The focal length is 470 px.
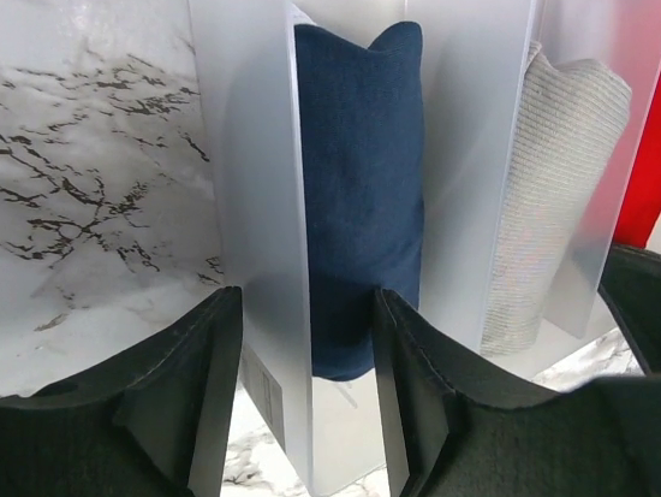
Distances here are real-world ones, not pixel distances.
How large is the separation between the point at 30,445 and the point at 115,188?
0.100 metres

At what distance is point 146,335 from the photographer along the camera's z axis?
0.158 metres

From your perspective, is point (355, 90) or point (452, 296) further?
point (452, 296)

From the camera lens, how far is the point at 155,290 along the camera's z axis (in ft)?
0.504

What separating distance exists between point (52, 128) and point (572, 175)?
0.168 metres

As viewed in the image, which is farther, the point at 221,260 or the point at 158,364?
the point at 221,260

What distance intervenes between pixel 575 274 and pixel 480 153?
0.103 m

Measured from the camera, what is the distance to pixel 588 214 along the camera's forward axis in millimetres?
202

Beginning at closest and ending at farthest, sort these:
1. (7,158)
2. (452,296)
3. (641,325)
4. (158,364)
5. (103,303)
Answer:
(158,364) → (7,158) → (103,303) → (452,296) → (641,325)

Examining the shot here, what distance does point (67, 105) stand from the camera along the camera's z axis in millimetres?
120

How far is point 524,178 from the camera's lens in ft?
0.532

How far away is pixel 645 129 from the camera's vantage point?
0.617ft

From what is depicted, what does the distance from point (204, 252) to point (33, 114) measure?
0.063 metres

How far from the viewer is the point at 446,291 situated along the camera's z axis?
7.15 inches

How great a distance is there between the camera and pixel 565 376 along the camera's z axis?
0.363 m

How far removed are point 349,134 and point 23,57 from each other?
8.2cm

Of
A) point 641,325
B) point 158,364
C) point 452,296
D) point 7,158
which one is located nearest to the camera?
point 158,364

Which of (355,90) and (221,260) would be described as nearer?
(355,90)

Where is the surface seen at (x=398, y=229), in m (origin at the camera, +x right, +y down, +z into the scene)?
(0.021, -0.006, 0.146)

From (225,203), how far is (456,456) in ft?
0.355

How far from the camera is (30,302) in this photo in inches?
5.29

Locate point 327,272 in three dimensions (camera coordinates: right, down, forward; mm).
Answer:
(-1, 7, 138)

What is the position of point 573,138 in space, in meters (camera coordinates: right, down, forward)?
(0.085, -0.038, 0.163)
